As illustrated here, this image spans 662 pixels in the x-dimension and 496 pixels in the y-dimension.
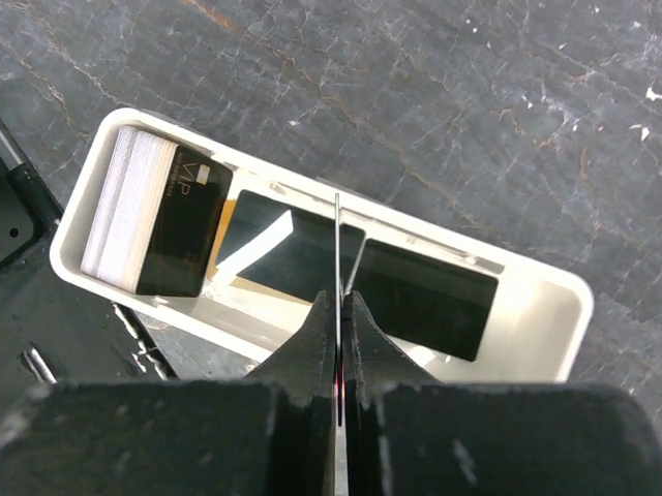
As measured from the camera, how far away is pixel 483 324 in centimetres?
26.8

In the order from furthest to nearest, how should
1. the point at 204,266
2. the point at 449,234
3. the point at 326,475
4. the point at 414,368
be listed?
1. the point at 204,266
2. the point at 449,234
3. the point at 414,368
4. the point at 326,475

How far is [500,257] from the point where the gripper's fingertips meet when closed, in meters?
0.103

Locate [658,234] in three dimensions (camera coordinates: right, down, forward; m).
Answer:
(0.202, -0.009, 0.267)

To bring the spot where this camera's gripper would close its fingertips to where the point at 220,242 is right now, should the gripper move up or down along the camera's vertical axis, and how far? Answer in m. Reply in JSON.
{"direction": "up", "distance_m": 0.021}

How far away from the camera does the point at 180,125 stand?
9.59 inches

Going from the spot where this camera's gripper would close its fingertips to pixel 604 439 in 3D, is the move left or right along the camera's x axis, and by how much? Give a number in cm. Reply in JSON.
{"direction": "right", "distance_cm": 1.6}

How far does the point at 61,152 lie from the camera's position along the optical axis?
312 millimetres

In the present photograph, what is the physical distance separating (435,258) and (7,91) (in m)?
0.317

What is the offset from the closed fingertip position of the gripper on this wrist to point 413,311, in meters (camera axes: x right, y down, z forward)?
(0.048, 0.022, 0.125)

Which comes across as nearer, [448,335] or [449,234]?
[449,234]

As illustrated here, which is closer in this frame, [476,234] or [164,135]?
[164,135]

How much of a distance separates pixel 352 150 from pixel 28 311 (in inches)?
9.53

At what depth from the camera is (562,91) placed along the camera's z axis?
278 millimetres

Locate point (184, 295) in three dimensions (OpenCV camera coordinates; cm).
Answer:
(-9.0, 2.9, 28.0)

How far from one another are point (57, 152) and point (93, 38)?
0.083 meters

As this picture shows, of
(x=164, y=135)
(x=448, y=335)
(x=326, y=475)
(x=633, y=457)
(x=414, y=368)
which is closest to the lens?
(x=633, y=457)

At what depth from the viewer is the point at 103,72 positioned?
1.022ft

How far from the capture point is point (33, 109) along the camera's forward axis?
0.316 m

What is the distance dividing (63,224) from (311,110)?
6.34 inches

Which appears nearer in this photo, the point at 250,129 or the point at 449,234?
the point at 449,234

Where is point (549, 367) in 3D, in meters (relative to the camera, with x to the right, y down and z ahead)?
(0.109, 0.059, 0.218)

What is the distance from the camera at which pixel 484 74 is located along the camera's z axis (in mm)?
283

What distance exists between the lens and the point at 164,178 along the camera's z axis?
0.244 m

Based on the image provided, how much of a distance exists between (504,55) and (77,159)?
11.55 inches

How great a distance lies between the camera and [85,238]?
248mm

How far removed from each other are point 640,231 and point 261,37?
0.274m
